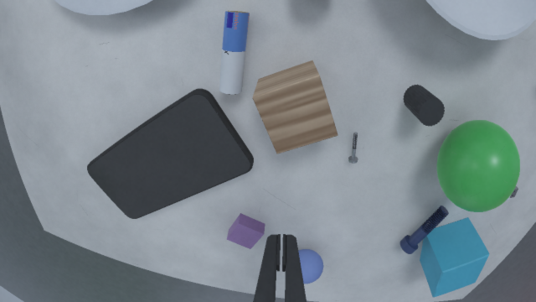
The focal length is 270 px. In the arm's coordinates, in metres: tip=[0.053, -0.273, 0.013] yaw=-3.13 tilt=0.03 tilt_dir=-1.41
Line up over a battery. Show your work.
Battery: pixel (234, 51)
Spot straight below the gripper: (283, 144)
Error right in the image: about -0.029 m
Error up in the image: about 0.069 m
Image right, in the arm's axes = (cos(yaw), sin(yaw)) = (cos(-3.13), sin(-3.13)) = (-1.000, -0.012)
Image up, in the arm's axes = (-sin(yaw), cos(yaw)) = (0.012, -1.000)
Move = error right * image right + error up * image up = -0.029 * (-1.000, -0.012) + 0.069 * (0.012, -1.000) = (0.030, -0.069) m
New position = tip + move = (0.053, -0.273) + (0.030, -0.069) = (0.083, -0.342) m
Length of the move = sqrt(0.030^2 + (-0.069)^2) = 0.075 m
Lined up already (within 0.02 m)? 0.075 >= 0.02, so no
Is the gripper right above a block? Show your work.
Block: pixel (294, 107)
Spot straight below the gripper: (283, 144)
Error right in the image: about 0.005 m
Error up in the image: about 0.043 m
Image right, in the arm's axes = (cos(yaw), sin(yaw)) = (cos(-3.13), sin(-3.13)) = (-1.000, -0.012)
Image up, in the arm's axes = (-sin(yaw), cos(yaw)) = (0.012, -1.000)
Move = error right * image right + error up * image up = 0.005 * (-1.000, -0.012) + 0.043 * (0.012, -1.000) = (-0.004, -0.043) m
New position = tip + move = (0.053, -0.273) + (-0.004, -0.043) = (0.049, -0.316) m
Length of the move = sqrt((-0.004)^2 + (-0.043)^2) = 0.043 m
Lined up (within 0.02 m)? 0.043 >= 0.02, so no
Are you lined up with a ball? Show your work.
Ball: pixel (311, 265)
Spot straight below the gripper: (283, 144)
Error right in the image: about 0.027 m
Error up in the image: about -0.109 m
Image right, in the arm's axes = (cos(yaw), sin(yaw)) = (cos(-3.13), sin(-3.13)) = (-1.000, -0.012)
Image up, in the arm's axes = (-sin(yaw), cos(yaw)) = (0.012, -1.000)
Move = error right * image right + error up * image up = 0.027 * (-1.000, -0.012) + (-0.109) * (0.012, -1.000) = (-0.028, 0.109) m
New position = tip + move = (0.053, -0.273) + (-0.028, 0.109) = (0.025, -0.164) m
Length of the move = sqrt((-0.028)^2 + 0.109^2) = 0.113 m
Lined up (within 0.02 m)? 0.113 >= 0.02, so no
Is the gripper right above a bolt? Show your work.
Bolt: pixel (353, 151)
Spot straight below the gripper: (283, 144)
Error right in the image: about 0.050 m
Error up in the image: about -0.002 m
Image right, in the arm's axes = (cos(yaw), sin(yaw)) = (cos(-3.13), sin(-3.13)) = (-1.000, -0.012)
Image up, in the arm's axes = (-sin(yaw), cos(yaw)) = (0.012, -1.000)
Move = error right * image right + error up * image up = 0.050 * (-1.000, -0.012) + (-0.002) * (0.012, -1.000) = (-0.050, 0.001) m
New position = tip + move = (0.053, -0.273) + (-0.050, 0.001) = (0.003, -0.272) m
Length of the move = sqrt((-0.050)^2 + 0.001^2) = 0.050 m
Lined up (within 0.02 m)? 0.050 >= 0.02, so no
